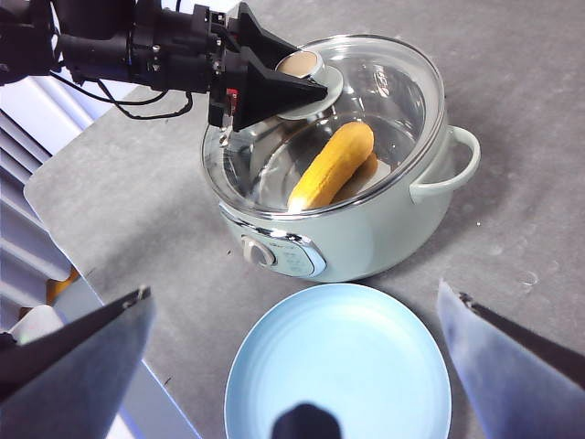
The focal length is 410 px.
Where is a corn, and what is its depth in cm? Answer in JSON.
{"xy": [331, 166], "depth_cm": 42.0}
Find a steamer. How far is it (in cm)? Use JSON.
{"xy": [366, 238], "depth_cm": 35.3}
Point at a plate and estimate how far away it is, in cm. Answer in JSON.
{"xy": [338, 367], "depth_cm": 38.2}
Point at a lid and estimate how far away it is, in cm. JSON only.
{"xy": [393, 82], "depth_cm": 42.1}
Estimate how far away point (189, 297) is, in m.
0.49
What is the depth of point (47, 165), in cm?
76.0
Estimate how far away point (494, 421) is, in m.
0.10
